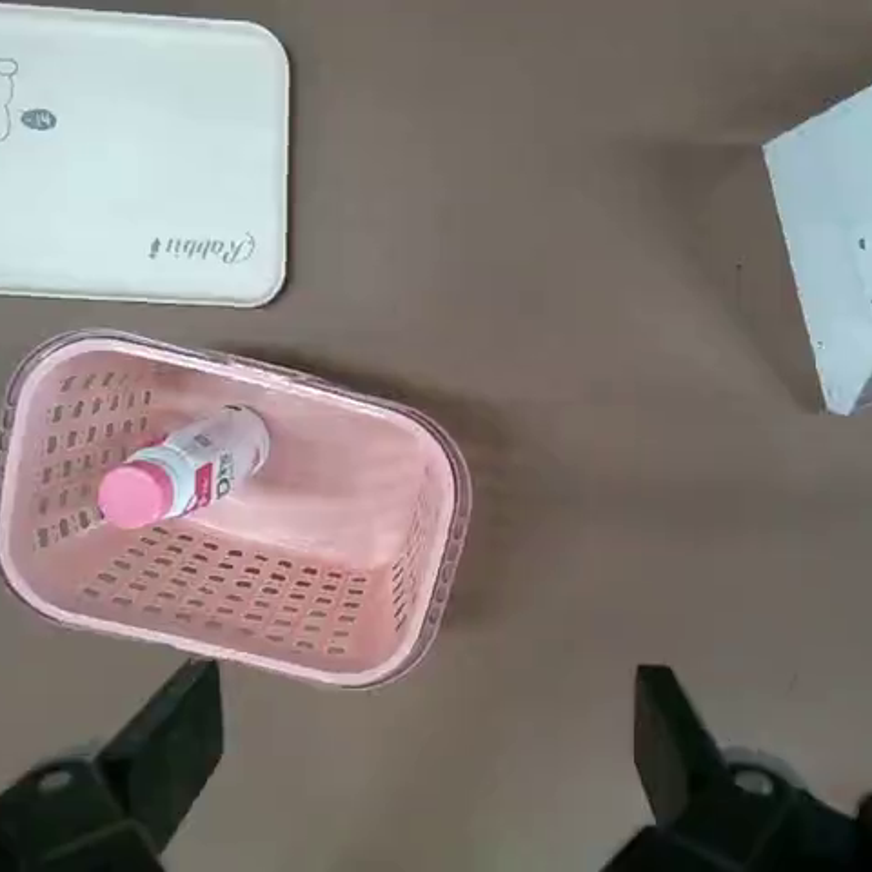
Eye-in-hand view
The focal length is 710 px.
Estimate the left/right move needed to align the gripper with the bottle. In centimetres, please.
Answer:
Left by 17.7 cm
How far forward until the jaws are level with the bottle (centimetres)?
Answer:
26.6 cm
